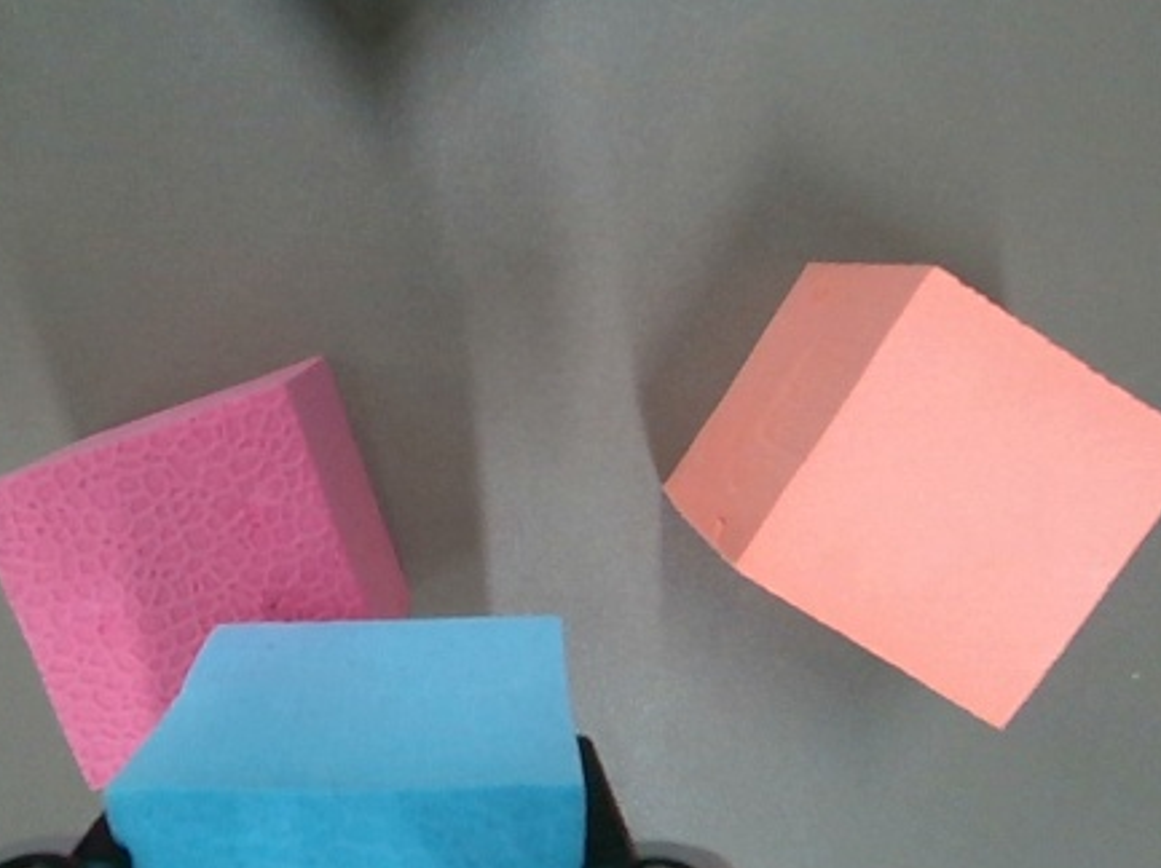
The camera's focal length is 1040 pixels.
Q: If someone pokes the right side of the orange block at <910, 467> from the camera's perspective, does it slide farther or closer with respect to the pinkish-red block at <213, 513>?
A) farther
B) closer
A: B
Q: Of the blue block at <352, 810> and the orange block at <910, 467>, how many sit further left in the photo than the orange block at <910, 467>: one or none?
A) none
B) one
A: B
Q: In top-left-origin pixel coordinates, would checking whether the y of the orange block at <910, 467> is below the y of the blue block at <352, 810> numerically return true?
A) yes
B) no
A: A
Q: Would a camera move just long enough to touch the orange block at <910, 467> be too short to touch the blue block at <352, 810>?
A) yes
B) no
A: B
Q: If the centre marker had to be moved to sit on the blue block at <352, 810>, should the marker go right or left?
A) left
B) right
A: A
